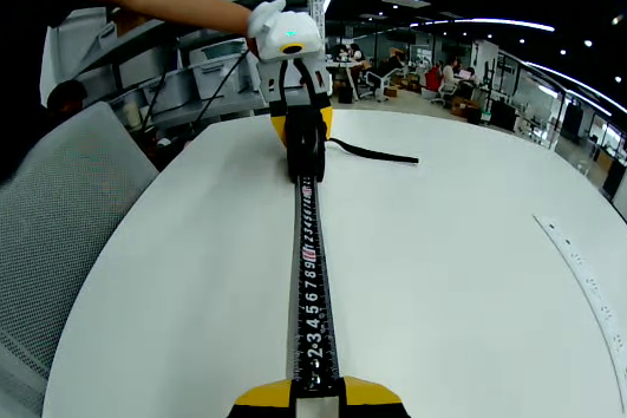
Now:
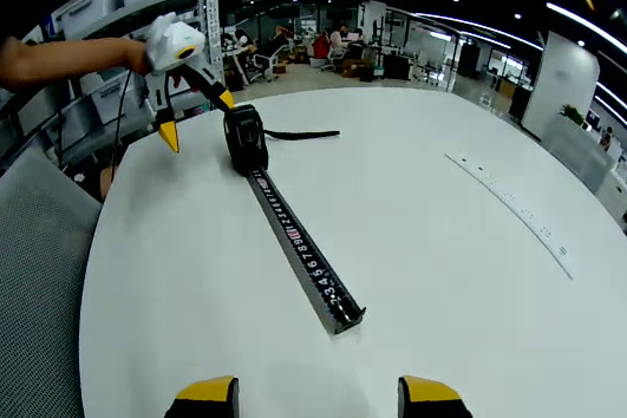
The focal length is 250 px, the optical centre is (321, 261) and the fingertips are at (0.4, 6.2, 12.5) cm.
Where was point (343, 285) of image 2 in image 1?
[333, 336]
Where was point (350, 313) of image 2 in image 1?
[324, 377]
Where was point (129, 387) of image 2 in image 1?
[109, 348]
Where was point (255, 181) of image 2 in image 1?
[300, 188]
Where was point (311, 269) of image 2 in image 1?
[306, 302]
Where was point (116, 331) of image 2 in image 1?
[117, 293]
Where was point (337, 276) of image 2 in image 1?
[332, 323]
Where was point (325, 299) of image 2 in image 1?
[301, 345]
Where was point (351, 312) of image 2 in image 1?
[326, 376]
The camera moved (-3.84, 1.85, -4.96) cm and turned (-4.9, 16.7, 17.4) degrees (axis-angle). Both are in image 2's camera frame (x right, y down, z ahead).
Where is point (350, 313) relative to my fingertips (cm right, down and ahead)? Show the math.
Match in image 1: (324, 377)
Lens distortion: small
With the camera's turn undone = (324, 377) rotated by (4.9, -16.7, -17.4) degrees = (283, 359)
Parallax in x = 283 - 350 = -67 px
Pixels from centre = 283 - 321 = -38 px
Depth = (focal length × move right - pixels from centre × move ahead) / parallax = (250 × (-3.84) - (-38) × (-4.96)) / (-67) = (-960 - 188.48) / (-67) = -1148.48 / (-67) = 17.1 cm
Right of the camera ≈ 2.1 cm
Down from the camera ≈ 3.7 cm
From the fingertips = (right, down, depth) - fingertips = (2.1, 3.7, 17.1) - (0.4, 6.2, 12.5) = (1.7, -2.5, 4.6) cm
Is that point where the fingertips would close? no
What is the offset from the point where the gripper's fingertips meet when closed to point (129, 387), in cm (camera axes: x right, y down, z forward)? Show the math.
Match in image 1: (109, 348)
Lens distortion: too large to triangulate
Estimated depth ≈ 14.3 cm
Right of the camera ≈ -16.1 cm
Down from the camera ≈ 10.6 cm
From the fingertips = (right, down, depth) - fingertips = (-16.1, 10.6, 14.3) - (0.4, 6.2, 12.5) = (-16.5, 4.4, 1.8) cm
Is that point where the fingertips would close? no
